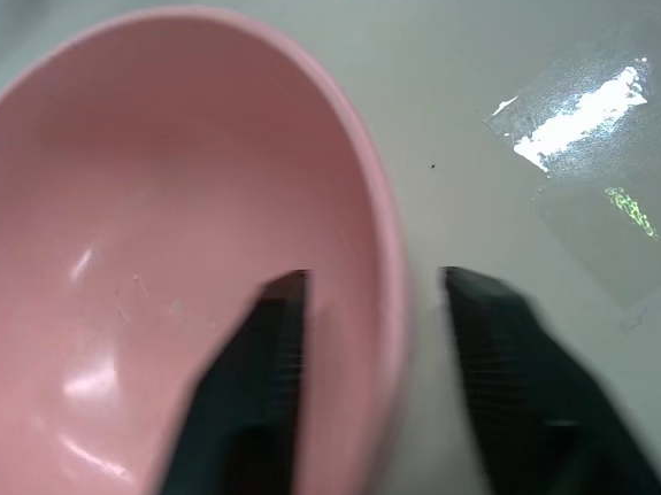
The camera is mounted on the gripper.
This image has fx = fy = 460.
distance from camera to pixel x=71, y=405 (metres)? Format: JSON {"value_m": 0.147}
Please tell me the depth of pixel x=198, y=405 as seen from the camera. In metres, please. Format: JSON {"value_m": 0.068}
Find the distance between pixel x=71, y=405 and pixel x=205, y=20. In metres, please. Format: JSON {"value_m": 0.126}
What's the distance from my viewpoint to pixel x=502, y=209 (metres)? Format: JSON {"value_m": 0.120}
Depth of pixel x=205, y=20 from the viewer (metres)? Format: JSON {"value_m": 0.103}
